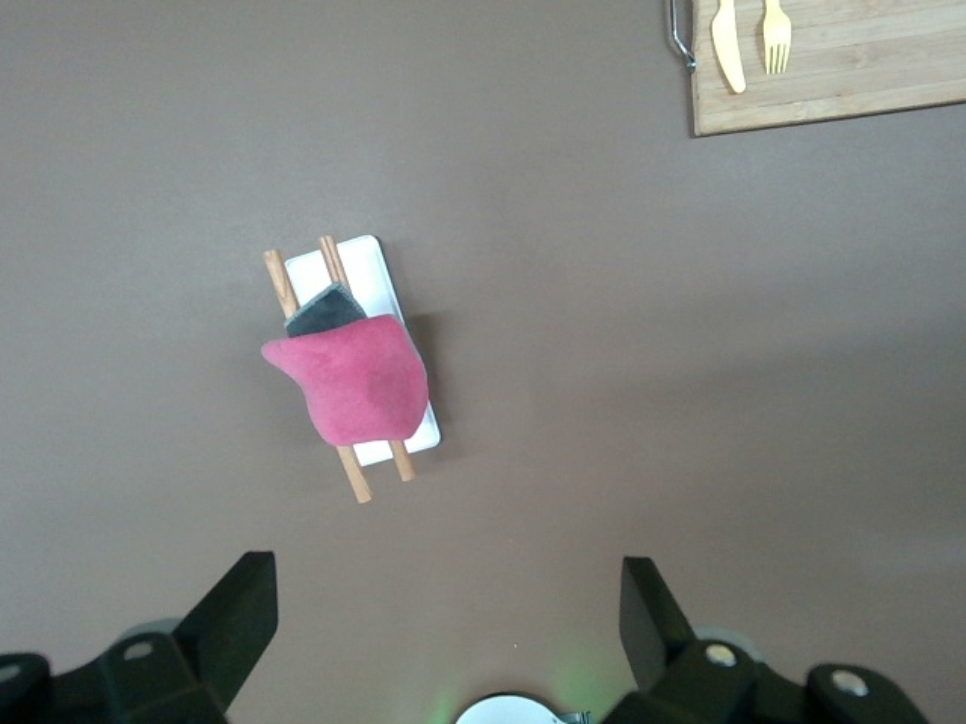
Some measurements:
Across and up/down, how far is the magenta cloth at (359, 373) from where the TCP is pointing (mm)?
91 mm left, 32 mm up
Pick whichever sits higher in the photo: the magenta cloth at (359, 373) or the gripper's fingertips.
the magenta cloth at (359, 373)
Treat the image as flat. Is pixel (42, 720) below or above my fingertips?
below
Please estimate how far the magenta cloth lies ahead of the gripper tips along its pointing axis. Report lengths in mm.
302 mm
